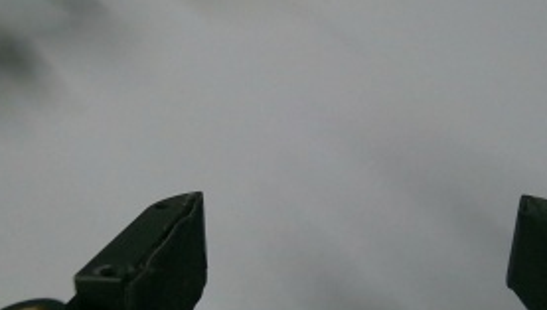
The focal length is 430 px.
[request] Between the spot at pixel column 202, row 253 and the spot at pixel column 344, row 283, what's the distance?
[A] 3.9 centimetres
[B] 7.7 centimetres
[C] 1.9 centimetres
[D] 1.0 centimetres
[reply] B
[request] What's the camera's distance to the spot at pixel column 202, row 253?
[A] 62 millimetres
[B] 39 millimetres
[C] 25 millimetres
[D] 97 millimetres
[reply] D
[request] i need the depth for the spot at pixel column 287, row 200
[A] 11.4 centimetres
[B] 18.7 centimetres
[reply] B
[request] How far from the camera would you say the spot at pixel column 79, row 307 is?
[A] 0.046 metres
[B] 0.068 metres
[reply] B
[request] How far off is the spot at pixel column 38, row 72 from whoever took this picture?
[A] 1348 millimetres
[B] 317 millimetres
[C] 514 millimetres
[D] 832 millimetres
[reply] B
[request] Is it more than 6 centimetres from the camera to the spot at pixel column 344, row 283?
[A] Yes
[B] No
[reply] A
